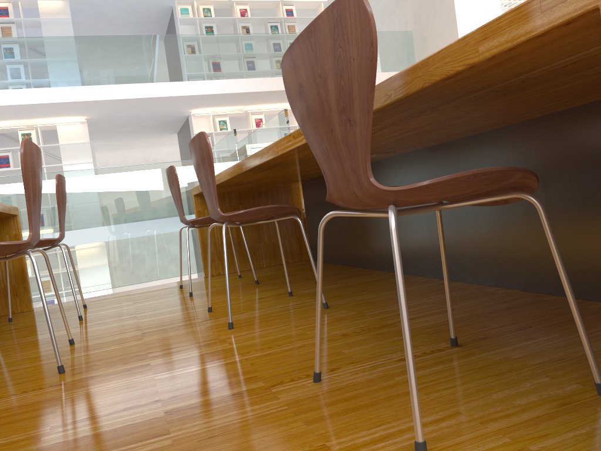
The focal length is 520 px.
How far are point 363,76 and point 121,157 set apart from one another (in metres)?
12.9

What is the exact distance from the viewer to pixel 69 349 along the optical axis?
71.4 inches

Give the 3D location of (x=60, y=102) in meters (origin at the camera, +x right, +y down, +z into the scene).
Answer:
(-3.44, -1.76, 7.45)

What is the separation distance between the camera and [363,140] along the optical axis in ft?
2.77

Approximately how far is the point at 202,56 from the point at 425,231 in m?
6.92

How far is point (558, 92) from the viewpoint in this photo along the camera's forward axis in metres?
1.16

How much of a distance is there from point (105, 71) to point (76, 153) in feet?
5.31

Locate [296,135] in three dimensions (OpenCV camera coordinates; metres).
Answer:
(-0.01, -0.26, 1.51)

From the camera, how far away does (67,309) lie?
287 cm

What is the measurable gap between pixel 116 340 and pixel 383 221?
1.36m

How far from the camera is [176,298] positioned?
2.70 meters

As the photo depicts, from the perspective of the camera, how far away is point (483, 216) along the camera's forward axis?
1886mm

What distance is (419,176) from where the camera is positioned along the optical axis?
7.33ft

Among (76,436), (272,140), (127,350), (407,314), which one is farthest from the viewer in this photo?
(272,140)

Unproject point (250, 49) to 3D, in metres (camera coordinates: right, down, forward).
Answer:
(-0.81, -2.89, 8.53)

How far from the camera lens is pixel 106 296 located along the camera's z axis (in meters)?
3.19

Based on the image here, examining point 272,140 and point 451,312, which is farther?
point 272,140

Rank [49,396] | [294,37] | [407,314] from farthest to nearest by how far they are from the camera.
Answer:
[294,37] > [49,396] > [407,314]

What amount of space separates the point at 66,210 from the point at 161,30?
8.49 metres

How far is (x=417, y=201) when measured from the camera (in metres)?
0.85

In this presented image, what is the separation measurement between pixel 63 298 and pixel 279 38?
21.8 ft

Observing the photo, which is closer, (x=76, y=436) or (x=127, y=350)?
(x=76, y=436)

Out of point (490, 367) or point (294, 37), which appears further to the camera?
point (294, 37)
